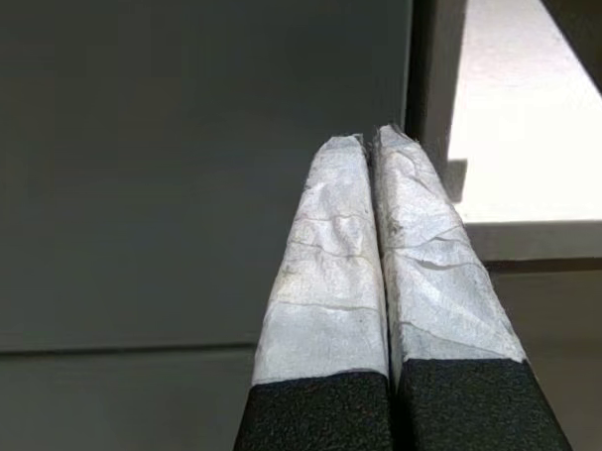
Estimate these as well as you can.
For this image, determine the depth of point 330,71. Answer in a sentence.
Relative to the camera, point 330,71 sits at a depth of 29.2 centimeters.
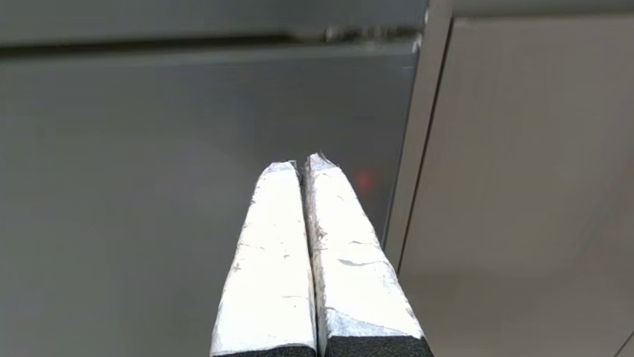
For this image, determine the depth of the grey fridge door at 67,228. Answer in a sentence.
Relative to the camera, the grey fridge door at 67,228 sits at a depth of 33.4 centimeters.
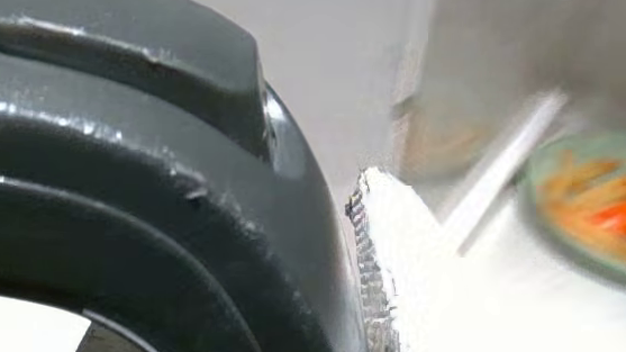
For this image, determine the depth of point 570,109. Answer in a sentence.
Relative to the camera, point 570,109 sits at a depth of 73.0 centimeters.
